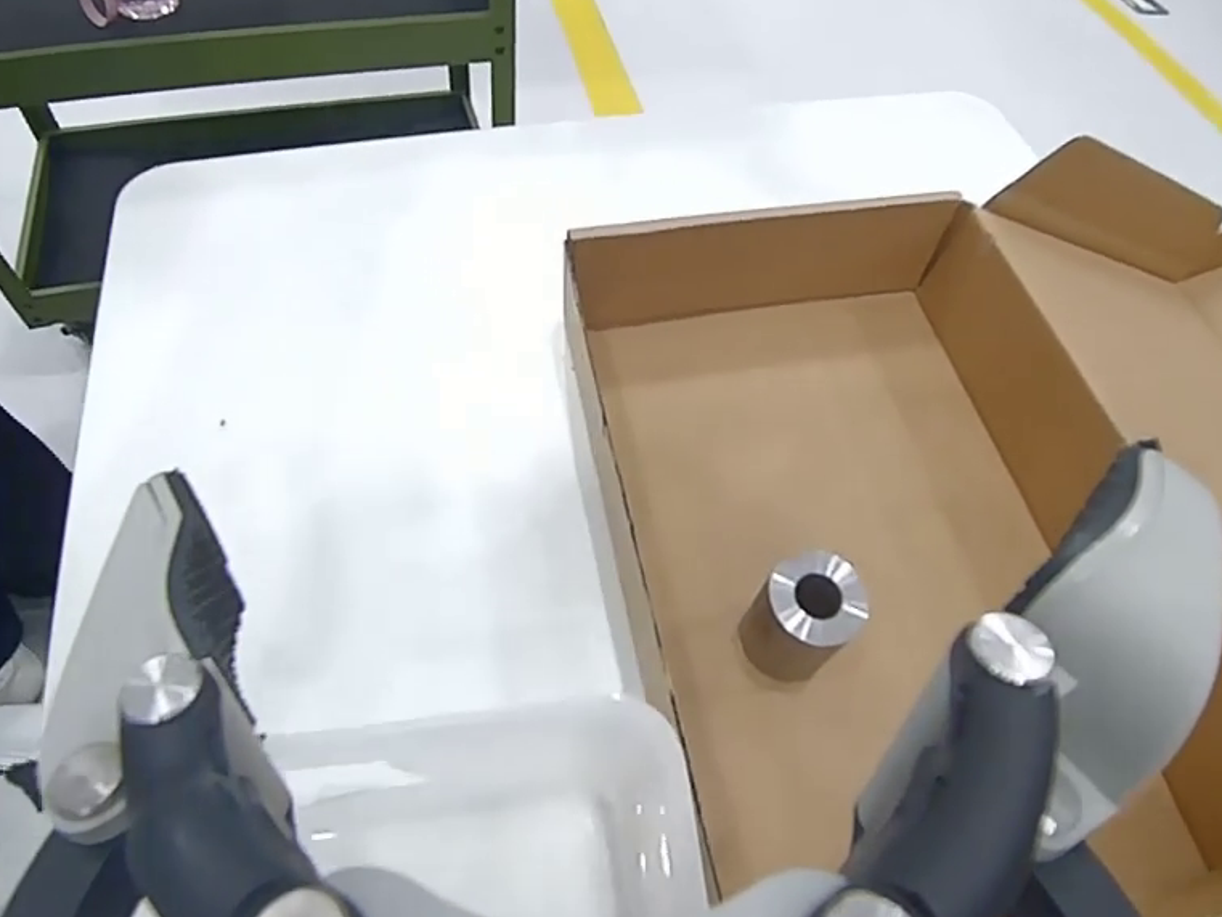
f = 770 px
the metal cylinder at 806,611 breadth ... 35 millimetres
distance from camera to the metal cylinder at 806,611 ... 293 millimetres
